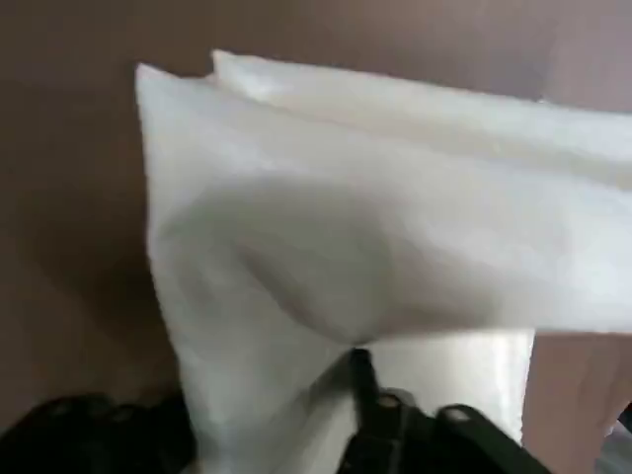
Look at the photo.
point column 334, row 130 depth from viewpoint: 12.3 cm.
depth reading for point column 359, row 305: 14.5 cm.
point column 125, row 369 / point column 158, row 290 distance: 2.8 cm.
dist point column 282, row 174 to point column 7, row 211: 6.9 cm.
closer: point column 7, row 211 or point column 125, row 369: Point column 7, row 211.
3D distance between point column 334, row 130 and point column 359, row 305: 6.5 cm.
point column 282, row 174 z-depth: 11.8 cm.
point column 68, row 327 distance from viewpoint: 10.3 cm.
